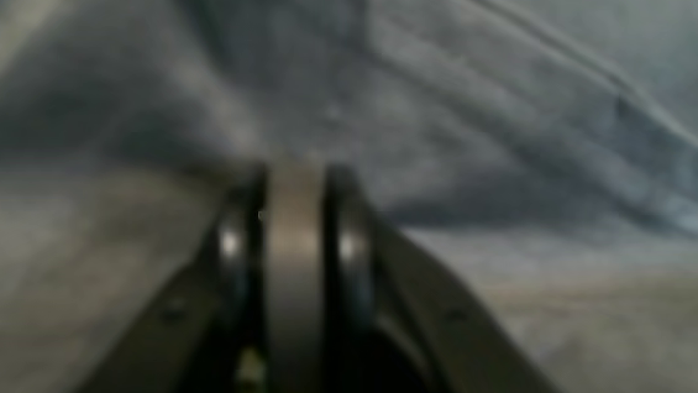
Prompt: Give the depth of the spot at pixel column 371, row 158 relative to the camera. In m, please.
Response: Roughly 0.123 m.

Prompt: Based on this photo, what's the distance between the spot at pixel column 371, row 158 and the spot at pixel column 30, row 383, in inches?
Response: Roughly 2.7 in.

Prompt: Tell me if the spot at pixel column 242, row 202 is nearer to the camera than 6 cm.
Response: No.

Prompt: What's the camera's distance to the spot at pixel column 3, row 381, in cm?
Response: Roughly 9.5 cm.

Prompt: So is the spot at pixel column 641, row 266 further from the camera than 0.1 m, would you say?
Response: Yes.

